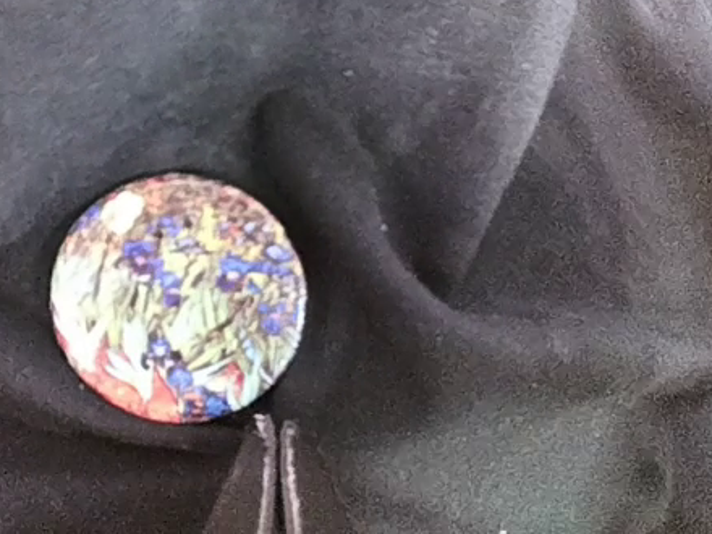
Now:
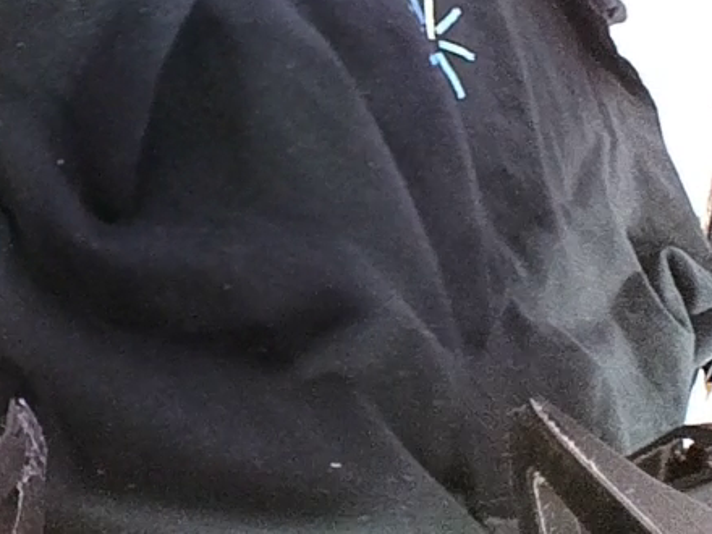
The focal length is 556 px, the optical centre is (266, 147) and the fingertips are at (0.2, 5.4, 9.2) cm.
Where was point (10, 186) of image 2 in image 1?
[323, 249]
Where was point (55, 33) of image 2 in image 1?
[399, 68]
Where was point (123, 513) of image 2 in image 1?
out of view
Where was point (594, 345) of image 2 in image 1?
out of view
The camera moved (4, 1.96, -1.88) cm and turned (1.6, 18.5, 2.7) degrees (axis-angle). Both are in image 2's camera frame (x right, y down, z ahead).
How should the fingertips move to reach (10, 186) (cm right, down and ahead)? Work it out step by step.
In image 1: (323, 249)
Lens distortion: too large to triangulate
Depth ~ 12.1 cm
Right of the camera ~ -6.0 cm
Down from the camera ~ 0.9 cm
From the fingertips = (right, down, depth) - fingertips = (-6.0, 0.9, 12.1) - (0.2, 5.4, 9.2) = (-6.2, -4.5, 2.9) cm
Between the fingers? no
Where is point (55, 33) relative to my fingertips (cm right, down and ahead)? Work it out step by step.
In image 1: (399, 68)
Lens distortion: too large to triangulate
Depth ~ 12.4 cm
Right of the camera ~ -5.0 cm
Down from the camera ~ -2.7 cm
From the fingertips = (right, down, depth) - fingertips = (-5.0, -2.7, 12.4) - (0.2, 5.4, 9.2) = (-5.2, -8.1, 3.2) cm
Between the fingers? no
